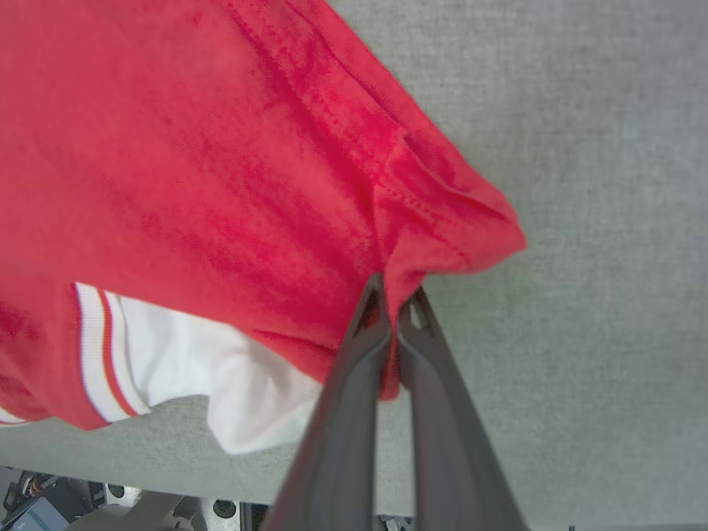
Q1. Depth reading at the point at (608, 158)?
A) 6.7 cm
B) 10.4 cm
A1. B

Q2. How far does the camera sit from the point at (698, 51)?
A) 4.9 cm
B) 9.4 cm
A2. B

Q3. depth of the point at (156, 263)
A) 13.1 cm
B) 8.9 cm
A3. A

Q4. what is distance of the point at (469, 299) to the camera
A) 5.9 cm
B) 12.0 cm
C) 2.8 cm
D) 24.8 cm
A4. B

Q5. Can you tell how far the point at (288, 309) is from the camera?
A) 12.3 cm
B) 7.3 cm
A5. A

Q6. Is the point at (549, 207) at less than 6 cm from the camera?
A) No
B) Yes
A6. A

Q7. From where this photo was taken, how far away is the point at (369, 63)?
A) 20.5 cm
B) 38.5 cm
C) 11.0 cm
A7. C

